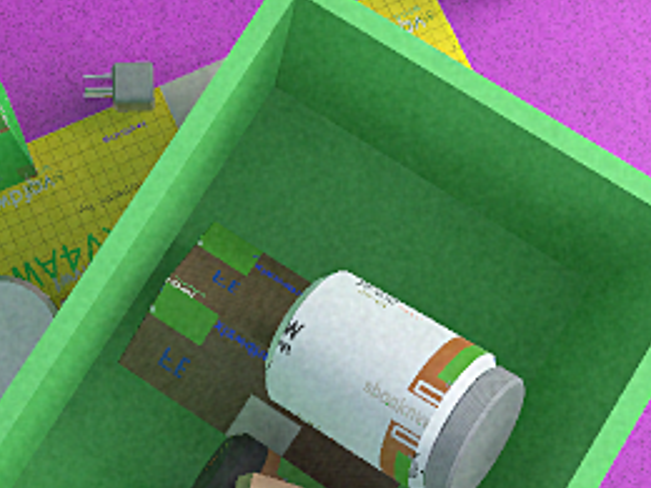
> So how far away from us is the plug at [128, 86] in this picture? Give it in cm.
From the lens, the plug at [128, 86] is about 91.4 centimetres away.
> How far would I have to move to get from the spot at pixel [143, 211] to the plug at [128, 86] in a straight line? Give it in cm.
A straight line from the spot at pixel [143, 211] to the plug at [128, 86] would be 21.5 centimetres long.
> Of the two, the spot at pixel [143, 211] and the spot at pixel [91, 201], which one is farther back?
Between the spot at pixel [143, 211] and the spot at pixel [91, 201], the one lying at greater depth is the spot at pixel [91, 201].
